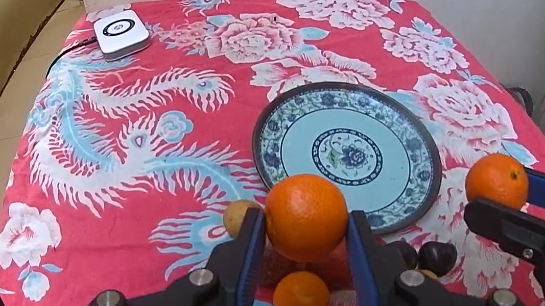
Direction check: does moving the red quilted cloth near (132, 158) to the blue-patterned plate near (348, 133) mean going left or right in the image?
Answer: right
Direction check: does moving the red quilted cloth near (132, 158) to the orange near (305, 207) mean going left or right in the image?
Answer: right
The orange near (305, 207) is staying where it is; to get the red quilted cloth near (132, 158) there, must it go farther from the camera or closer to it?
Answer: closer
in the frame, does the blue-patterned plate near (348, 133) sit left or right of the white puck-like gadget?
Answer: right
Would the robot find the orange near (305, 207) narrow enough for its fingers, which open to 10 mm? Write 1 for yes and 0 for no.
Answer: 0
